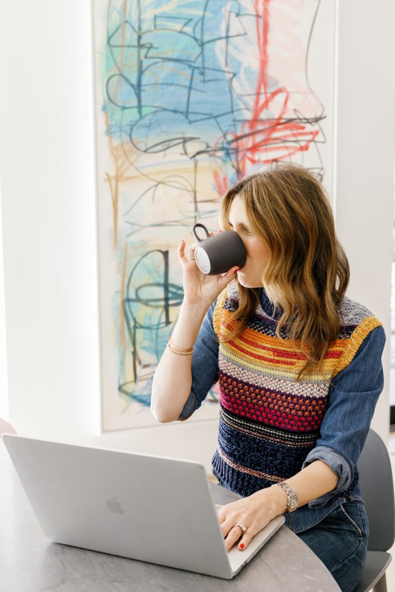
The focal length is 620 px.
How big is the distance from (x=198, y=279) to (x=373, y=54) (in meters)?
1.92

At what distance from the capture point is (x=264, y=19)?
8.48 ft

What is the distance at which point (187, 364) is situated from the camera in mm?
1403

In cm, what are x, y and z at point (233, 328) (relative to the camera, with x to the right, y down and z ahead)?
(8, 8, 146)

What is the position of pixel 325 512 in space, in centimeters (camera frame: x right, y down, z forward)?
(26, 45, 129)

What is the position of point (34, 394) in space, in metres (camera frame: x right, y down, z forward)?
(-0.65, 0.39, 2.48)

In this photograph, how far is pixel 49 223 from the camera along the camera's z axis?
7.89ft

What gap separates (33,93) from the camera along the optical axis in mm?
2322

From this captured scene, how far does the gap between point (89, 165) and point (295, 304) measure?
1.35 m

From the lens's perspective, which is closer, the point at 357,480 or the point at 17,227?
the point at 357,480

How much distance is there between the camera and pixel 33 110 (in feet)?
7.65

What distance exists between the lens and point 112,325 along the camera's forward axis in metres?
2.51

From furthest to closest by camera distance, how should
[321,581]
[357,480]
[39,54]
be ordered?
[39,54] > [357,480] > [321,581]

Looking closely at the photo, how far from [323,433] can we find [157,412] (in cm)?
38

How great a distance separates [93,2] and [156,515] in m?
2.06

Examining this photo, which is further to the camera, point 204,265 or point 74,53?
point 74,53

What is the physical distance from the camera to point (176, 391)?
1.41 metres

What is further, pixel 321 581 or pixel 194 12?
pixel 194 12

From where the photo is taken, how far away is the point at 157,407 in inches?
56.1

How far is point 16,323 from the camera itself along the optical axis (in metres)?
2.40

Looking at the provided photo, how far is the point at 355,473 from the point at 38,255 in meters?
1.53

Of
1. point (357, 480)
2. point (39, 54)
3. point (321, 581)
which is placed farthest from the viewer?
point (39, 54)

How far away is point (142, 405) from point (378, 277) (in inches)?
50.5
